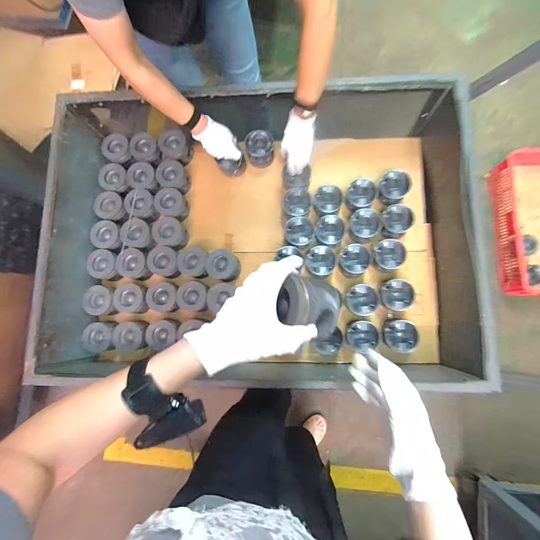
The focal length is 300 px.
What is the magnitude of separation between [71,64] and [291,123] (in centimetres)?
139.8

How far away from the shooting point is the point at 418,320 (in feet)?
2.94

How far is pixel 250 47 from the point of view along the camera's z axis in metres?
0.93

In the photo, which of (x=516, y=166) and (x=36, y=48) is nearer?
(x=516, y=166)

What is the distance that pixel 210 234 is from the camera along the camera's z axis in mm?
993

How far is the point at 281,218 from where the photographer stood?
97.1cm

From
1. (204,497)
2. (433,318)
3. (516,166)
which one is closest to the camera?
(204,497)

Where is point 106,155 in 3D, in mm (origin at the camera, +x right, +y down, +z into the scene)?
(-521, -366, 1002)

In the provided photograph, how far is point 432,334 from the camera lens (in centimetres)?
87.0

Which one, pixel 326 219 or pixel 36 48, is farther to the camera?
pixel 36 48

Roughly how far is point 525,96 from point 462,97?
96.1 centimetres

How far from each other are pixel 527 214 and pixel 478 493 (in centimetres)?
113.9

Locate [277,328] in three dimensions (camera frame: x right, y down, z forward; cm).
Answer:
(1.0, 7.5, 38.4)

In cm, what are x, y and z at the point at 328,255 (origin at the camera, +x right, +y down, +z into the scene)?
(17.8, -4.1, 89.8)

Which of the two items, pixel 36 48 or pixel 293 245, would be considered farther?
pixel 36 48

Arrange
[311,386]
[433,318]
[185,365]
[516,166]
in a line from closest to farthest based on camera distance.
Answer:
[185,365] < [311,386] < [433,318] < [516,166]

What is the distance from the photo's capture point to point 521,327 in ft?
4.03

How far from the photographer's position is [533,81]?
1273mm

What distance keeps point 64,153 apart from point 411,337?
3.492ft

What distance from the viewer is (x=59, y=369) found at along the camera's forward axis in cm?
81.5

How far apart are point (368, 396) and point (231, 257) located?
23.03 inches

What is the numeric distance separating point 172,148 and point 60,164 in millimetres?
308

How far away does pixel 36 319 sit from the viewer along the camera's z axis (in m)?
0.78
